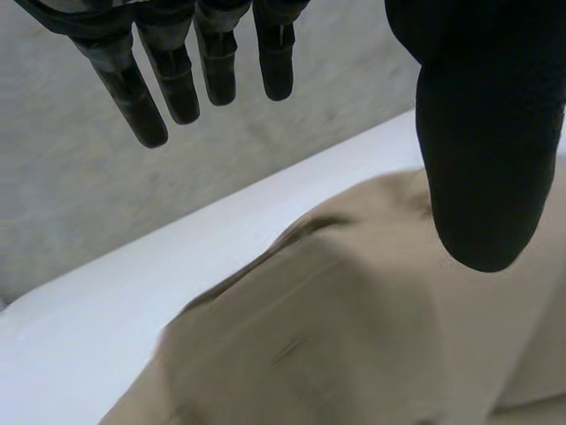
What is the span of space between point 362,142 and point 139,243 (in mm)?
519

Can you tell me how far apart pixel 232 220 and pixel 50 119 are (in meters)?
0.365

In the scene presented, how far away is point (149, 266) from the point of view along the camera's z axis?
58.4 centimetres

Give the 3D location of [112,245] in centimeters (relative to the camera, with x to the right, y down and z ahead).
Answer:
(-34.9, 6.2, 70.6)

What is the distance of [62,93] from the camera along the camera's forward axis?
605 millimetres

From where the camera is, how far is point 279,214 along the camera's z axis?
0.582 metres

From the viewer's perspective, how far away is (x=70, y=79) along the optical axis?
604 mm

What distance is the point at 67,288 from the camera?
62.0 cm

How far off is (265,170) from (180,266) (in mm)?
331

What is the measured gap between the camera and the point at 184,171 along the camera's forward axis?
0.721 meters

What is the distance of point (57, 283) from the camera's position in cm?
65.4

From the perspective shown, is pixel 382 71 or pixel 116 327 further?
pixel 382 71

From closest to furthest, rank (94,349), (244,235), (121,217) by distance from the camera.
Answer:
(94,349), (244,235), (121,217)

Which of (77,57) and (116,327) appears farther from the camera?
(77,57)

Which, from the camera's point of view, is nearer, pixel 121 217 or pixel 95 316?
pixel 95 316

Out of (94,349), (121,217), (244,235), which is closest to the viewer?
(94,349)

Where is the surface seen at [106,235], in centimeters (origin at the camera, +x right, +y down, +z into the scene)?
(-35.8, 4.1, 69.7)

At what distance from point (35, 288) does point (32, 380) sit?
32.6cm

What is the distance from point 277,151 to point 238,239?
30.1cm

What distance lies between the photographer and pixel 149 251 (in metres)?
0.639

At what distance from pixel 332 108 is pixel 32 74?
585 millimetres

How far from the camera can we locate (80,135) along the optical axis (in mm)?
632

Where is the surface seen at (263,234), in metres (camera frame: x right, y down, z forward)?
(-0.031, 0.029, 0.538)
